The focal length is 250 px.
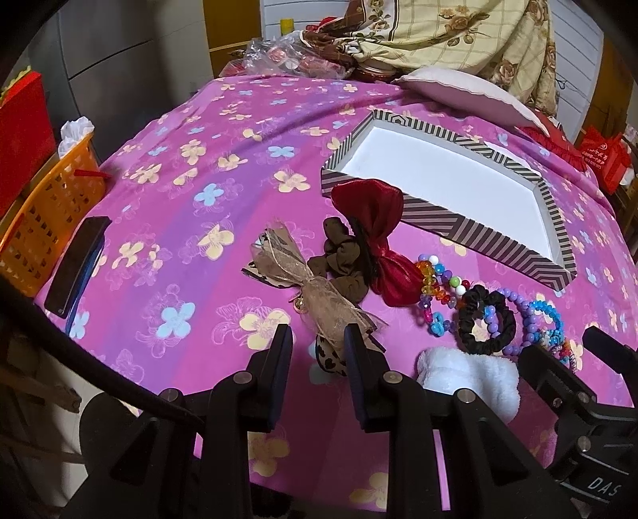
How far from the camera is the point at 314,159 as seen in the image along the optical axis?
31.2 centimetres

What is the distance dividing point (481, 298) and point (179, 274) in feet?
0.901

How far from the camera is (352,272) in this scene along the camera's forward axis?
185 mm

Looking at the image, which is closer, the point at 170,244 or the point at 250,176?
the point at 170,244

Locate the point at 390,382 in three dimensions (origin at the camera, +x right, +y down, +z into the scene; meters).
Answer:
(0.024, 0.038, 0.074)

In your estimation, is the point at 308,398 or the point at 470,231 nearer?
the point at 308,398

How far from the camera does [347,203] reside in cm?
14.8

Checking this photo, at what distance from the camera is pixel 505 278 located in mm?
208

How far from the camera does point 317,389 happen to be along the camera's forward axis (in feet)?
0.523

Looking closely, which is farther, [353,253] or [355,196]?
[353,253]

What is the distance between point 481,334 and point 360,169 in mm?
239

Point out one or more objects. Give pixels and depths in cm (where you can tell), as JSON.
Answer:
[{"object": "red bow", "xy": [375, 236], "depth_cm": 15.7}, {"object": "tan ribbon bow", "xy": [314, 295], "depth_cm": 16.8}, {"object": "dark phone", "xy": [78, 263]}, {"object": "orange basket", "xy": [43, 215]}, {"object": "brown scrunchie", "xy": [342, 260], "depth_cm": 17.5}]

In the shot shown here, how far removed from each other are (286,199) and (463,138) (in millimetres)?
312

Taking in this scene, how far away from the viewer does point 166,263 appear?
0.715 feet

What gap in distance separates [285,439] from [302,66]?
1014 millimetres

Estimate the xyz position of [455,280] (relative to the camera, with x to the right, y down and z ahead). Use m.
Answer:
(0.116, 0.010, 0.186)

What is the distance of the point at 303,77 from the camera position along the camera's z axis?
0.632 meters

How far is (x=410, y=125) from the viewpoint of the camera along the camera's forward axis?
34.1 cm
